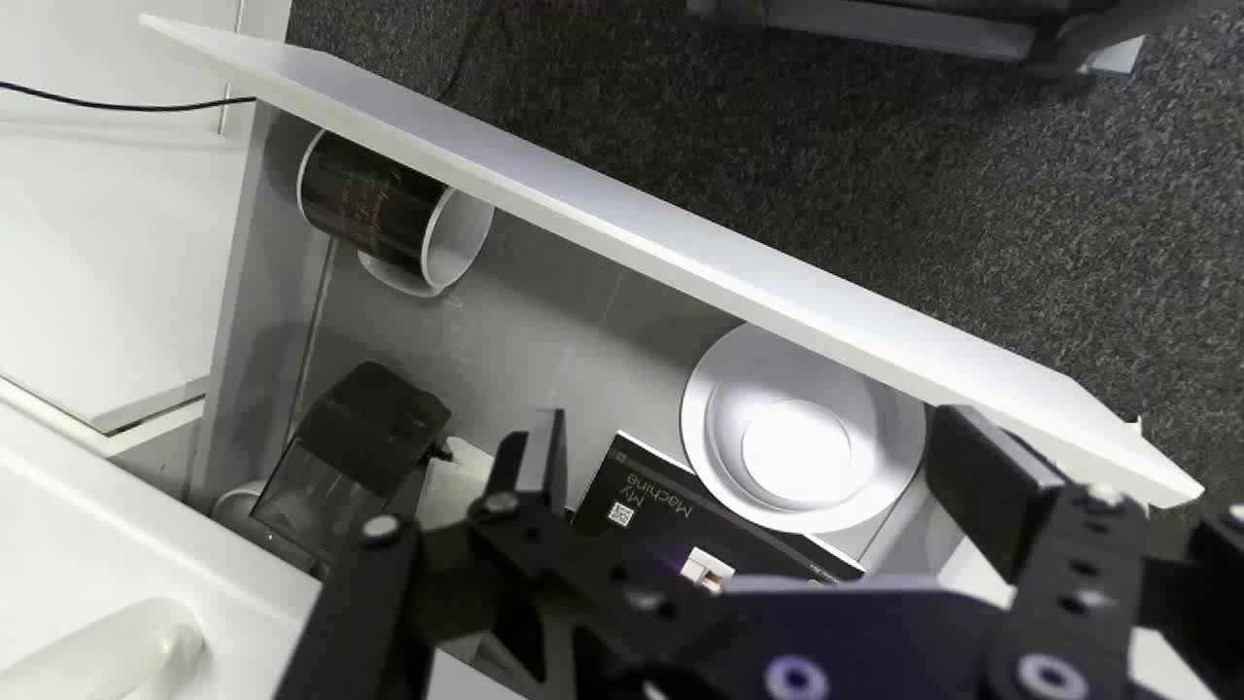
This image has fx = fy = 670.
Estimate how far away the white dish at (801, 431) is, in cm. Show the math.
Real size ≈ 16.4 cm
Edges: (685, 391), (902, 492)
Apparent size = √((902 − 685)² + (492 − 391)²) = 239 px
Depth = focal length × real size / apparent size = 670 × 16.4 / 239 = 46.0 cm
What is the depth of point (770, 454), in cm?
45.1
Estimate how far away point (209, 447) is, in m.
0.536
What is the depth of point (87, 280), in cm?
62.1
